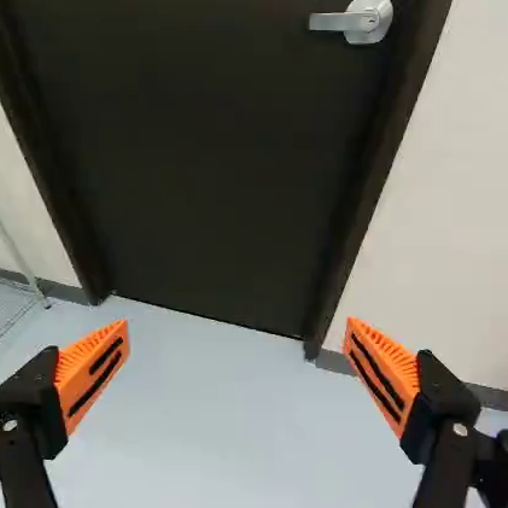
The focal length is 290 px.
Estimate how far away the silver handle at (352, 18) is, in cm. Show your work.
Physical span ≈ 14.5 cm
Endpoints: (309, 18), (392, 18)
Span in pixels = 392 − 309 = 83 px
Distance from the camera = focal length × physical span / span in pixels = 290 × 14.5 / 83 = 50.7 cm
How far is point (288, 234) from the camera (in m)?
0.842
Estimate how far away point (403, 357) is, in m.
0.136
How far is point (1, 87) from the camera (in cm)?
70.1
